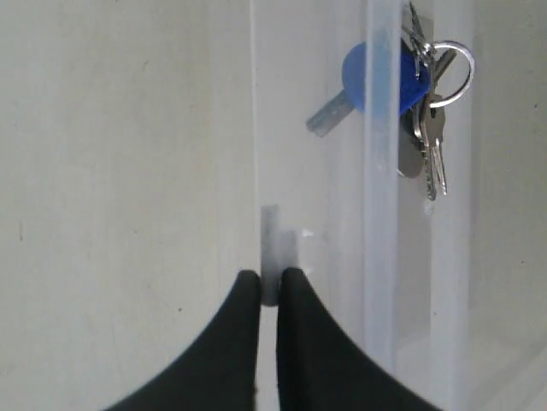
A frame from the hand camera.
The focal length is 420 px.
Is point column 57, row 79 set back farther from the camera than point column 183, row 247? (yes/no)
no
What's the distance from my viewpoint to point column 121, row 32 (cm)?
approximately 16.2 cm
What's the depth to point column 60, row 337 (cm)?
approximately 15.3 cm
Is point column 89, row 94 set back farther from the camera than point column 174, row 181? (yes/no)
no
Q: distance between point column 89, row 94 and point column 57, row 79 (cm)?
approximately 1.1 cm
